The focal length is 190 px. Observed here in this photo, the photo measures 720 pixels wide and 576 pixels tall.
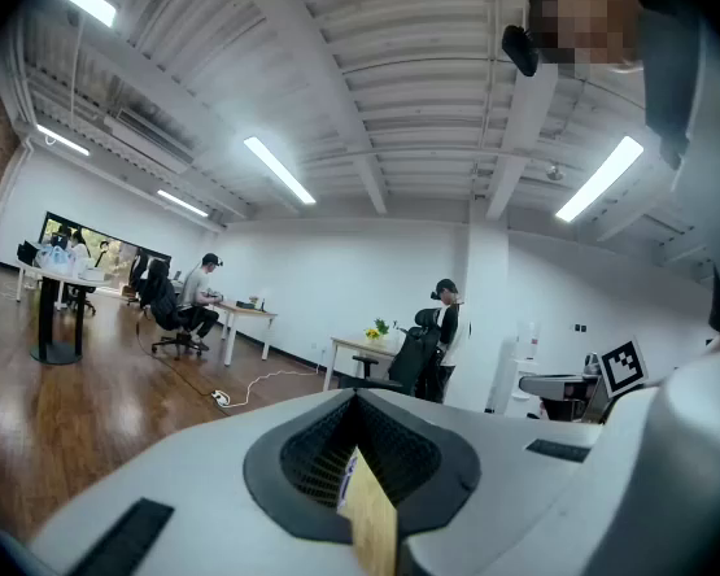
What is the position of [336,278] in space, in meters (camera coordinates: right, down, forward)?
(-0.391, -0.163, 3.272)

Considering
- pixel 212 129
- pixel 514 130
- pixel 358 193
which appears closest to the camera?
pixel 514 130

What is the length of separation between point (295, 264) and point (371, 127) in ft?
8.51

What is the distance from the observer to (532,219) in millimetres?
2341

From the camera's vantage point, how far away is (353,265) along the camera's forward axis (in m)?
3.22

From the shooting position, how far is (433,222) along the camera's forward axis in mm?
2843

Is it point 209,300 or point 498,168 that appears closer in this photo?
point 498,168

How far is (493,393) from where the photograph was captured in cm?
225.1

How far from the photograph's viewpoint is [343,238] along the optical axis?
336.3 centimetres

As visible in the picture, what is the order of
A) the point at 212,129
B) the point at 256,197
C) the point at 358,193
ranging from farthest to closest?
the point at 256,197, the point at 358,193, the point at 212,129

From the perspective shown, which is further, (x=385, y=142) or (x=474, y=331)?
(x=474, y=331)

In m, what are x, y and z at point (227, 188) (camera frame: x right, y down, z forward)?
(-2.968, -2.240, 3.662)

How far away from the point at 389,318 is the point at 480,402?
5.800 feet

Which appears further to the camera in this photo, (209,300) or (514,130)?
(209,300)

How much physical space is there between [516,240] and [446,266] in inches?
46.38

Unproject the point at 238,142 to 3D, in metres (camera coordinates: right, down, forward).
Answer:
(-1.680, -2.024, 2.092)

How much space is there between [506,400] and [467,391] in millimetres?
524

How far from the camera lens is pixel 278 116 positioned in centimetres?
177.4

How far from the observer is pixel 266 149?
1632 millimetres

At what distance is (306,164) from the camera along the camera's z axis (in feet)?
8.36

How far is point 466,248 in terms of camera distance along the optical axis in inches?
105.78

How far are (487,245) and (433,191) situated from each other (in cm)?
112.7

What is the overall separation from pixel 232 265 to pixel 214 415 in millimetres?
3856
